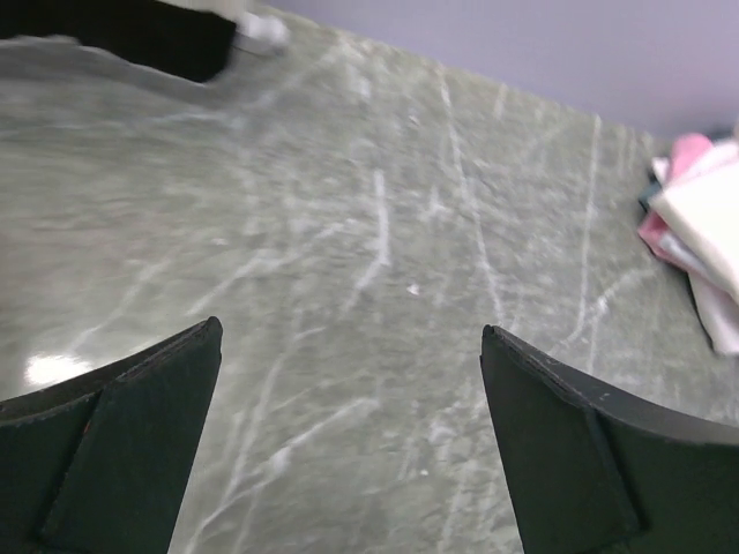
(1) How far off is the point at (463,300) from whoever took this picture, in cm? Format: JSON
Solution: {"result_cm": 44.1}
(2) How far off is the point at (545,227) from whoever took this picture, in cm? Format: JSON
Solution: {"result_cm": 50.9}
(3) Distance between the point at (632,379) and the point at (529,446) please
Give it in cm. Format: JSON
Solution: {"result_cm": 46.0}
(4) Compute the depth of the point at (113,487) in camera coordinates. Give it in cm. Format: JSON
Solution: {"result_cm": 8.8}
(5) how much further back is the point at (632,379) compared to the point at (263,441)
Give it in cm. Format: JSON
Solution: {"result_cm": 14.5}
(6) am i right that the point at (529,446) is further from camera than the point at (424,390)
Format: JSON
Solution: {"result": false}
